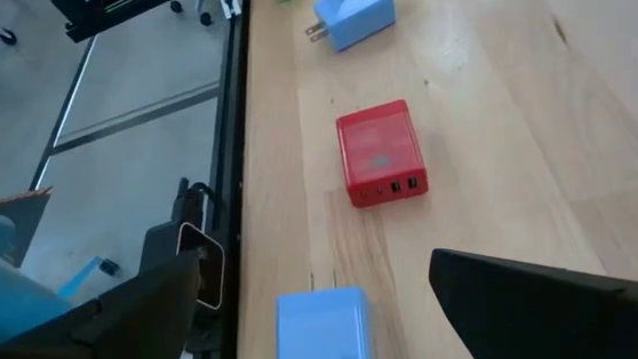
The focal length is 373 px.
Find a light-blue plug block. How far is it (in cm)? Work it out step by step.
Pixel: (320, 344)
Edge pixels: (277, 349), (372, 349)
Apparent size = 372 − 277 = 95 px
True size ≈ 4.5 cm
Depth = focal length × true size ÷ apparent size = 373 × 4.5 ÷ 95 = 17.7 cm
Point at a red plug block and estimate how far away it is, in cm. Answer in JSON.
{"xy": [380, 151], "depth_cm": 21.9}
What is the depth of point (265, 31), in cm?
38.2
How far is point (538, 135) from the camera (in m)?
0.215
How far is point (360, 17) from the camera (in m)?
0.299
